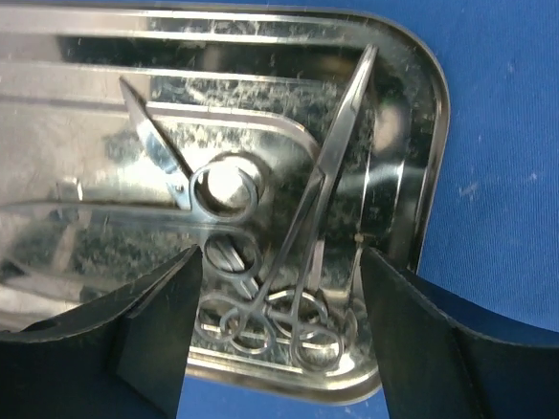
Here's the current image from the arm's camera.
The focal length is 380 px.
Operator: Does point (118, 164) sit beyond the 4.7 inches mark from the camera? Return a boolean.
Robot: true
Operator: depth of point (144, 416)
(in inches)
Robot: approx. 3.4 inches
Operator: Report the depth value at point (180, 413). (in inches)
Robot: approx. 8.2 inches
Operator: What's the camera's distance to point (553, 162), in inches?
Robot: approx. 4.9 inches
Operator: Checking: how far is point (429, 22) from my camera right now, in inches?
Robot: approx. 4.6 inches
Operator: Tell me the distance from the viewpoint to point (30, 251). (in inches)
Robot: approx. 7.6 inches
